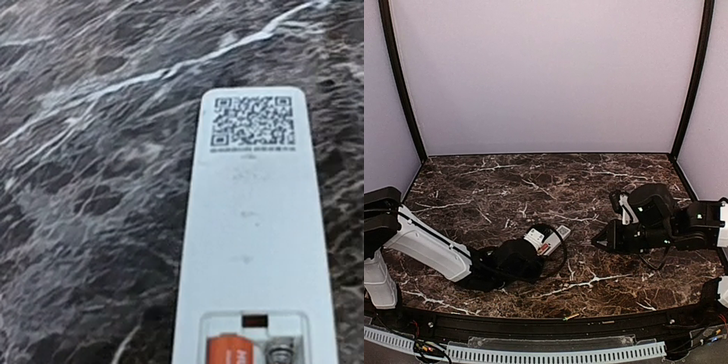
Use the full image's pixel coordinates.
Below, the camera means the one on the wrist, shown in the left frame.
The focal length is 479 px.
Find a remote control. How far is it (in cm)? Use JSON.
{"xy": [254, 246], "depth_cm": 11.4}
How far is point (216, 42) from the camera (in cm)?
21.8
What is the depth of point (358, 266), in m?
0.149
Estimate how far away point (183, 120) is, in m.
0.192
